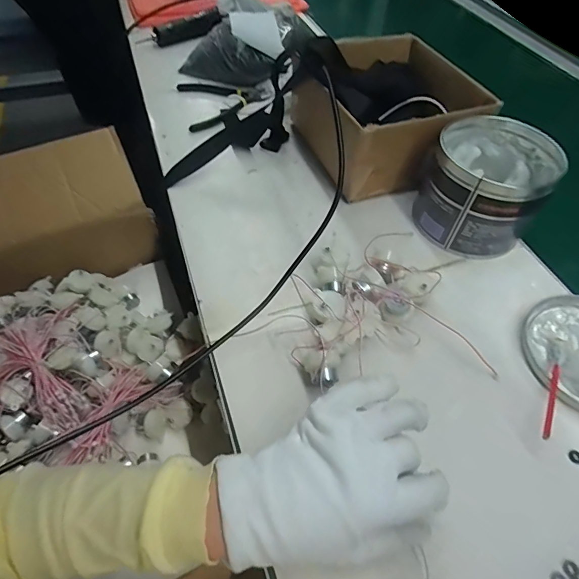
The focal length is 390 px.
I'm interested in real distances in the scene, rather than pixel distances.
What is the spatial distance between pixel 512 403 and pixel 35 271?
594 millimetres

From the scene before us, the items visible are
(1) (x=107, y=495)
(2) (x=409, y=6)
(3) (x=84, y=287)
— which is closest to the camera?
(1) (x=107, y=495)

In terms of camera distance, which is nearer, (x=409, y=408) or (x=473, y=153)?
(x=409, y=408)

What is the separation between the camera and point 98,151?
21.92 inches

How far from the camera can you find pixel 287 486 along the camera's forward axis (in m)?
0.240

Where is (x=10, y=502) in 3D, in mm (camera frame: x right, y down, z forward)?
(-196, 150, 275)

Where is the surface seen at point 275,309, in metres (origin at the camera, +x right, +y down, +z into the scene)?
(-0.015, 0.020, 0.399)

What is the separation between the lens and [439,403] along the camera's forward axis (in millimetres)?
351

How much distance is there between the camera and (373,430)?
0.255 meters

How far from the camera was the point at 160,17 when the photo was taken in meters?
0.746

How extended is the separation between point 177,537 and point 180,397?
0.817 ft

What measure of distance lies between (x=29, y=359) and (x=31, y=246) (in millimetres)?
166

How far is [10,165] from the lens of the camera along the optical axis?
51.5 cm

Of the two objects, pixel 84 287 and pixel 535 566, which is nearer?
pixel 535 566

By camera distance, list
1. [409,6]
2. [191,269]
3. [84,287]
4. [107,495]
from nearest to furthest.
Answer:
[107,495] < [191,269] < [84,287] < [409,6]

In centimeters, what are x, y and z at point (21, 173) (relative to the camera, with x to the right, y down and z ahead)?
(-35.8, -15.5, 52.3)

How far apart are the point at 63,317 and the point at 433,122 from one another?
49.4 cm

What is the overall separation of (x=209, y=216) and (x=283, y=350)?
0.645 feet

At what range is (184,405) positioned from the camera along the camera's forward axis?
472mm

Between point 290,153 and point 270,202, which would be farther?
point 290,153

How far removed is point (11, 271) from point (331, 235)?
1.383 ft

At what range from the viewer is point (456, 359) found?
369 mm

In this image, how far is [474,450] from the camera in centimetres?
32.8
